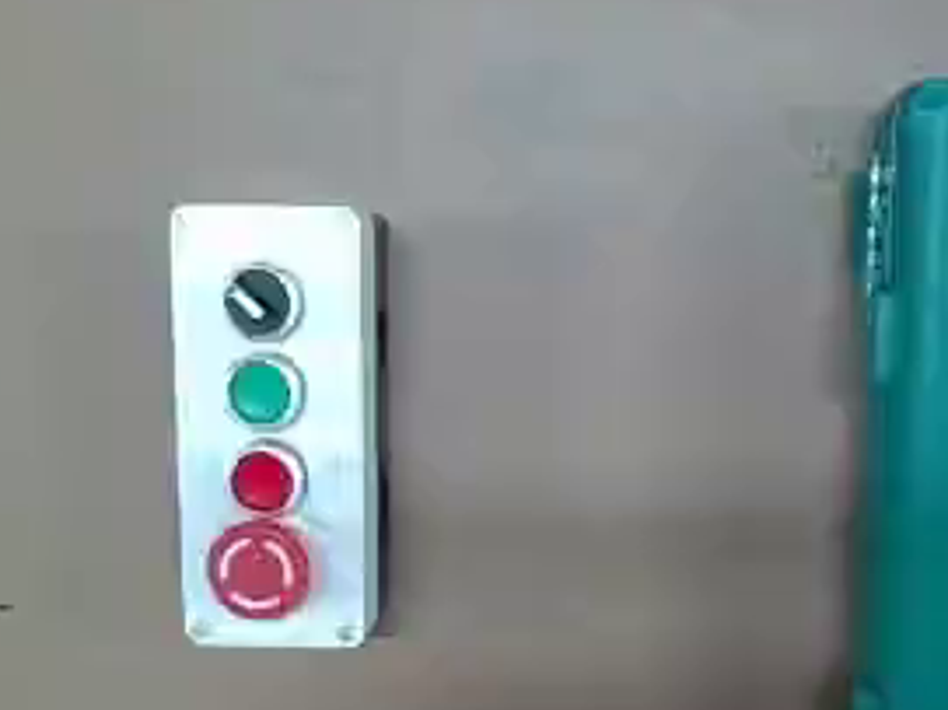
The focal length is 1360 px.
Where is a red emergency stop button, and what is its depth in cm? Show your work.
Position in the image: (257, 561)
Edge pixels: (258, 519), (258, 620)
Size in the image = 620 - 519 = 101 px
Real size ~ 3.8 cm
Distance = focal length * real size / size in the image = 1360 * 3.8 / 101 = 51.2 cm
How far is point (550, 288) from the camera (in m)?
0.567
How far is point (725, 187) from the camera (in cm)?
55.8
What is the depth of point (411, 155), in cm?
55.7
